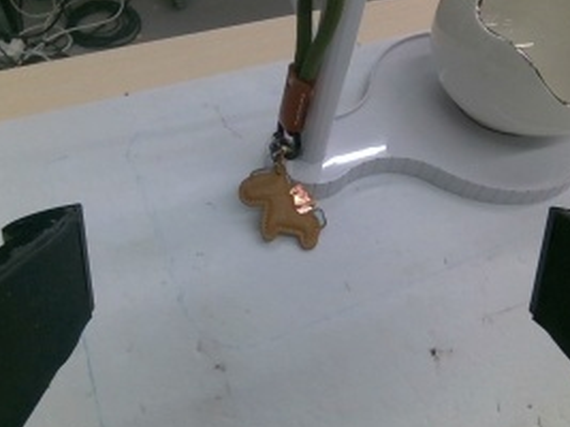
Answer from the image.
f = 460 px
Input: From where this photo was taken, how far away is the point at (304, 291)?
[a] 0.263 metres
[b] 0.173 metres
Output: a
Input: How much distance separates the camera from the point at (306, 139)?
[a] 0.162 metres
[b] 0.856 metres
[c] 0.283 metres
[d] 0.492 metres
Output: c
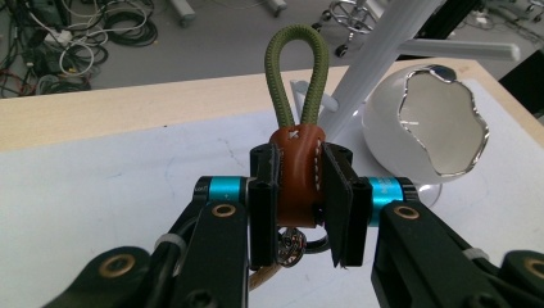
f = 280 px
Input: From where this photo was taken, how far away is the point at (212, 55)?
[a] 2.989 metres
[b] 1.351 metres
[c] 0.908 metres
[d] 2.010 metres
Output: b
Input: How much distance separates the camera from the point at (420, 67)?
[a] 0.482 metres
[b] 0.285 metres
Output: b
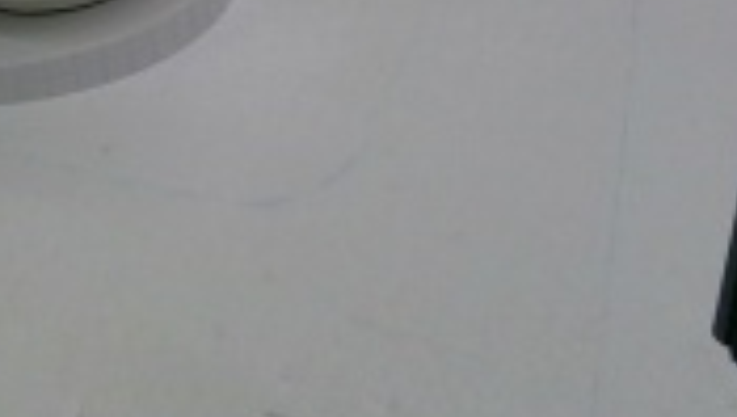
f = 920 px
Input: From where this photo was taken, how far away is the point at (465, 414)?
[a] 0.210 metres
[b] 0.692 metres
[c] 0.381 metres
[d] 1.256 metres
Output: a
Input: How much distance separates the camera from the point at (132, 254)?
[a] 0.130 metres
[b] 0.449 metres
[c] 0.242 metres
[d] 0.833 metres
Output: c
